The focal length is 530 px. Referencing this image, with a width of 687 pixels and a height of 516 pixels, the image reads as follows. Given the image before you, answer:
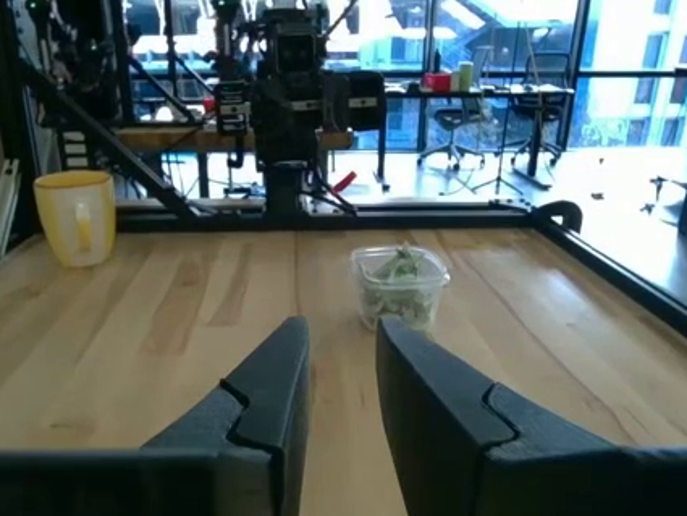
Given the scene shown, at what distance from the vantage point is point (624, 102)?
170.86 inches

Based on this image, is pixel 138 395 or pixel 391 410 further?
pixel 138 395

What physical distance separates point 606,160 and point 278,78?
445.5 cm

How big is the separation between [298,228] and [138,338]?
0.34 meters

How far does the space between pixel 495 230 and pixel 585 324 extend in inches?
11.23

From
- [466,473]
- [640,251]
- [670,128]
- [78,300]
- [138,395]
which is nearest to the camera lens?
[466,473]

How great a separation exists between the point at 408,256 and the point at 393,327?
39.7 cm

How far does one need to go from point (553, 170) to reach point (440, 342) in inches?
163.87

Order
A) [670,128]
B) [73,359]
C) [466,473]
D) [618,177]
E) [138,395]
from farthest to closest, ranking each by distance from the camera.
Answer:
[670,128] → [618,177] → [73,359] → [138,395] → [466,473]

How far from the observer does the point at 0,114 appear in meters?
0.65

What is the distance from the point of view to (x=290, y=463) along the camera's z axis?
65 millimetres

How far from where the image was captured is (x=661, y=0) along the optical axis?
4161mm

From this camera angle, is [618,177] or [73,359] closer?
[73,359]

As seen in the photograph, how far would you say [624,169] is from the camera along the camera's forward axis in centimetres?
423.5

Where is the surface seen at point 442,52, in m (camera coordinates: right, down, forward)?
(0.777, -1.635, 4.252)

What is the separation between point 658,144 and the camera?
4.42 metres

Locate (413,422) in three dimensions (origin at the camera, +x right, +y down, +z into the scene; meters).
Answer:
(0.011, 0.027, 0.087)

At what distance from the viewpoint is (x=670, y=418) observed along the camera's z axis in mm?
386

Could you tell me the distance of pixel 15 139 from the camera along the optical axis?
66.1 cm

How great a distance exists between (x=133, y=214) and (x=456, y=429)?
0.77 m

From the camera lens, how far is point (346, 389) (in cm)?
40.6

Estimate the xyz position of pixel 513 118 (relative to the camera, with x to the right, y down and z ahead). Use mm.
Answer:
(1282, -1059, 4106)

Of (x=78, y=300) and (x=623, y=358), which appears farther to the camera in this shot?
(x=78, y=300)
